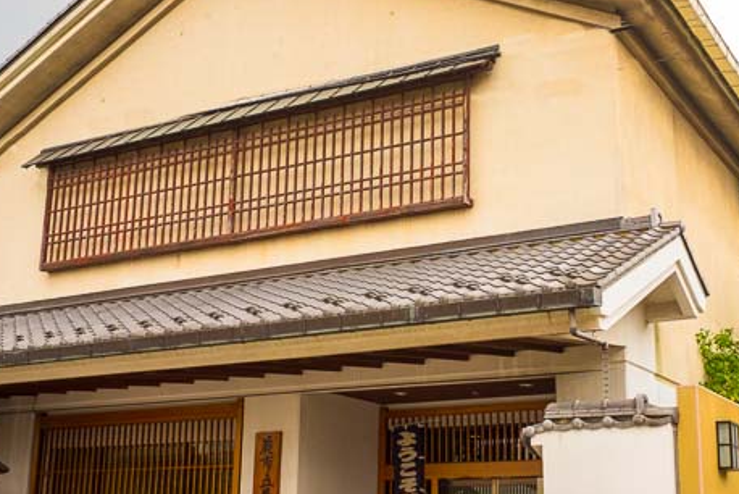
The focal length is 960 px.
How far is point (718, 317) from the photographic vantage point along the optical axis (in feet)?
40.5

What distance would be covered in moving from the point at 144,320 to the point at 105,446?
385 centimetres

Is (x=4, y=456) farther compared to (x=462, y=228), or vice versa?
(x=4, y=456)

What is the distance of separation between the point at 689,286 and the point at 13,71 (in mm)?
10287

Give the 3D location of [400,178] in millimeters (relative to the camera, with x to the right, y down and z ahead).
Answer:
(369, -784, 11094)

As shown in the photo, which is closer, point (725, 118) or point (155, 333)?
point (155, 333)

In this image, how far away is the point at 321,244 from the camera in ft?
37.7

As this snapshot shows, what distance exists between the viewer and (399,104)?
447 inches

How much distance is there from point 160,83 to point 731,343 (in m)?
8.56

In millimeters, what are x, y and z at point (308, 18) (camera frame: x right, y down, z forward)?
(-770, -2960, 12733)

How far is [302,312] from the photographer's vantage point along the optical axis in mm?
8645

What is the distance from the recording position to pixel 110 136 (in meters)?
13.9

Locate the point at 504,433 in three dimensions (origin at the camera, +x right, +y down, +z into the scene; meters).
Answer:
(1.67, 2.31, 11.80)

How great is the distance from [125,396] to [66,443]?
1.54 metres

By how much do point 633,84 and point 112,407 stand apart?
7.92 metres

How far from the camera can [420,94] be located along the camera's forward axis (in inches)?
442

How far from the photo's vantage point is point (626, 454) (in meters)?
6.83

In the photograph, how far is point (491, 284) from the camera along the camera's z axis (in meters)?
7.90

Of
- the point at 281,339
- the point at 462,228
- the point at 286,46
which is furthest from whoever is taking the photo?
the point at 286,46

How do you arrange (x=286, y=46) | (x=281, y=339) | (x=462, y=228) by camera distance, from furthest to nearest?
(x=286, y=46) → (x=462, y=228) → (x=281, y=339)

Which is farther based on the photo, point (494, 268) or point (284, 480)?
point (284, 480)

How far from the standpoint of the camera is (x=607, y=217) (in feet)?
31.6

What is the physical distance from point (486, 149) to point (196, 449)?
5.47 metres
